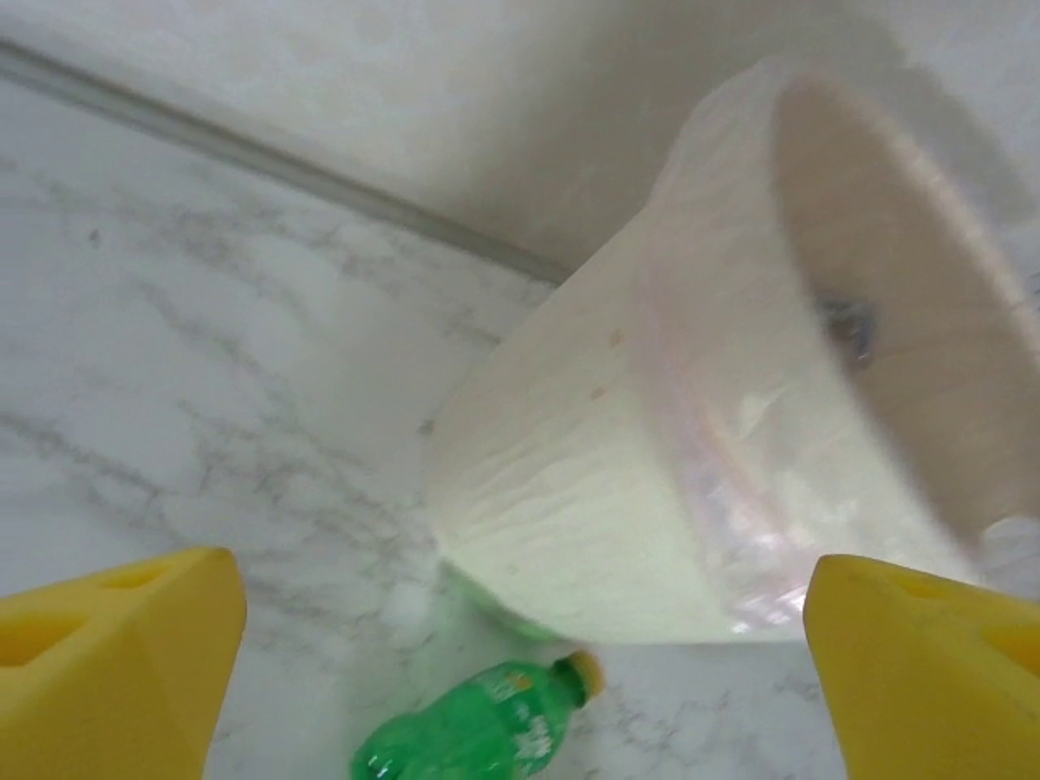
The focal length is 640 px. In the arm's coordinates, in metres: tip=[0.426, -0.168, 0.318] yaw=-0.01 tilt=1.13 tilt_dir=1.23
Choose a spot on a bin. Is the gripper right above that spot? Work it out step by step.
Bin: pixel (584, 504)
Going straight down, the gripper lands at: (173, 683)
Offset right in the picture ≈ 0.129 m
Offset up in the picture ≈ 0.076 m
Picture right, in the arm's axes = (cos(yaw), sin(yaw)) = (cos(-0.01), sin(-0.01)) = (1.000, -0.010)
Picture up, in the arm's axes = (-sin(yaw), cos(yaw)) = (0.010, 1.000)
Move = offset right × picture right + offset up × picture up = 0.129 × (1.000, -0.010) + 0.076 × (0.010, 1.000) = (0.130, 0.075) m
Goal = tip + move = (0.426, -0.168) + (0.130, 0.075) = (0.556, -0.093) m
Distance to move = √(0.130² + 0.075²) = 0.150 m
Lined up (within 0.02 m)? 0.150 ≥ 0.02, so no
